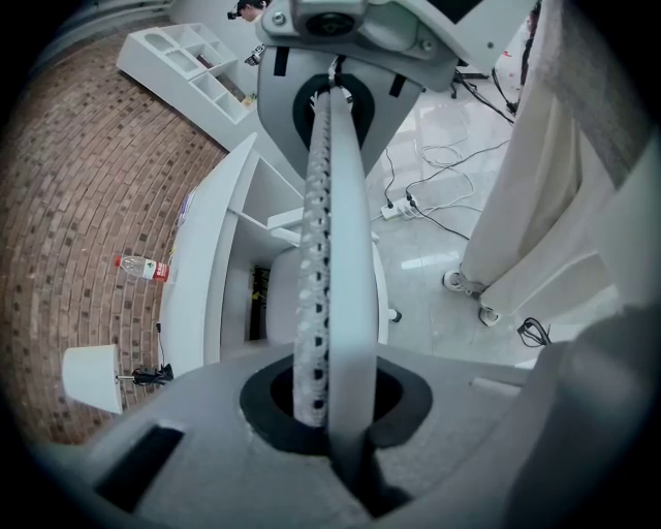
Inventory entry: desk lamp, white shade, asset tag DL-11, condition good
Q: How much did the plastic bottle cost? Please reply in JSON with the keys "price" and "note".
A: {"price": null, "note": "The photo doesn't show what the bottle cost, so I can't tell."}
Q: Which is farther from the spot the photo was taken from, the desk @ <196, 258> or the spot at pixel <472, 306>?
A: the spot at pixel <472, 306>
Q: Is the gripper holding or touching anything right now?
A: Nothing that can be seen.
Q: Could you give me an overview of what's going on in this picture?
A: This is a wide, fisheye view looking down past grey and white machine parts, with a perforated tube and a smooth pale bar running up the middle. Around them is a room with white furniture, a brick-patterned surface on the left and a shiny pale floor with cables on the right. Parts of people can be seen near the edges.
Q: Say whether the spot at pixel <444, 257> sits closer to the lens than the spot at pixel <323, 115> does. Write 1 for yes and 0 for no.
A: 0
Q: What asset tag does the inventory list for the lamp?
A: The lamp's asset tag is DL-11.
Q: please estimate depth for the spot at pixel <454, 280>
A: 25.2 inches
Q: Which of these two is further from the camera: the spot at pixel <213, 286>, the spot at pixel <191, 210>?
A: the spot at pixel <191, 210>
